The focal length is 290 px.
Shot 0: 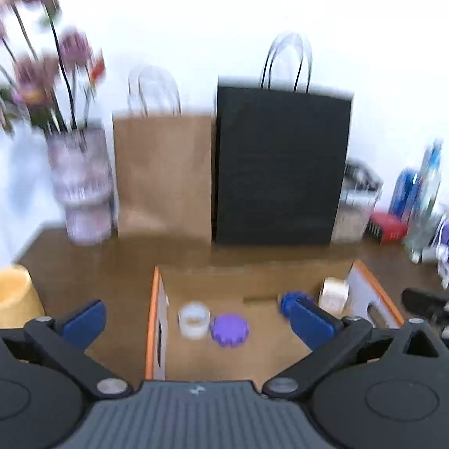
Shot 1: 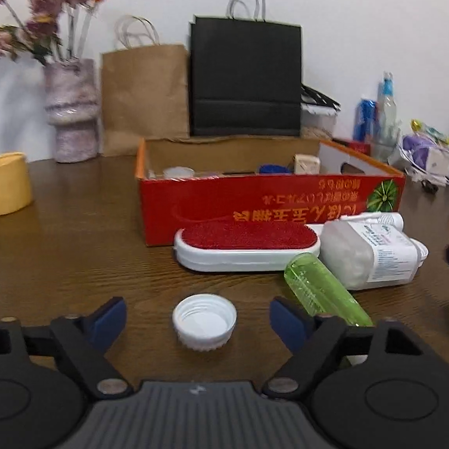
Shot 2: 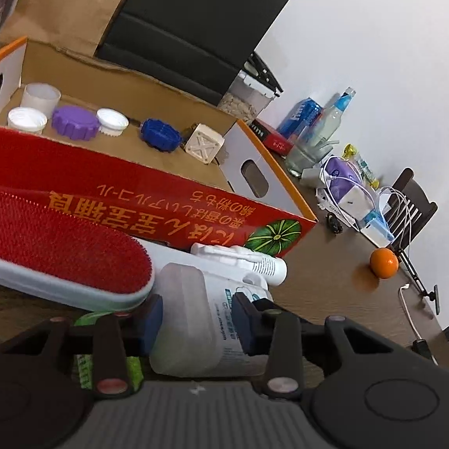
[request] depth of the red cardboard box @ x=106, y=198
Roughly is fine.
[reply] 7 in
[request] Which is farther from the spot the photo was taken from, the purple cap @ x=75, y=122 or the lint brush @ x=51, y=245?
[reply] the purple cap
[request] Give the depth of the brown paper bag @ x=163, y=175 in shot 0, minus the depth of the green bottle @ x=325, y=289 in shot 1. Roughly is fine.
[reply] 15 in
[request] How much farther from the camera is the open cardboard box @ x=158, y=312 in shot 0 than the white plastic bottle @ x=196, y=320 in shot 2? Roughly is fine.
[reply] 8 in
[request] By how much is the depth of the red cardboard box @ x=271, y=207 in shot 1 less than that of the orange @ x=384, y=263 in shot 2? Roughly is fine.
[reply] 8 in
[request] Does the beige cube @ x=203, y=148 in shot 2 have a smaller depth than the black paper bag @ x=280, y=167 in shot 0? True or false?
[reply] true
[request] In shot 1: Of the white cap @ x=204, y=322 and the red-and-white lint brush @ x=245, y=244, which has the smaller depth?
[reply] the white cap
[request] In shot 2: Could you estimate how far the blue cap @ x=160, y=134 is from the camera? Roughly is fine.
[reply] 14 in
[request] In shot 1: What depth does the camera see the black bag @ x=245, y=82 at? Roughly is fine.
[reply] 23 in
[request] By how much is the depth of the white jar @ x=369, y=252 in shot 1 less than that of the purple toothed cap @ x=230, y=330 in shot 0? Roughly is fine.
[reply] 7 in
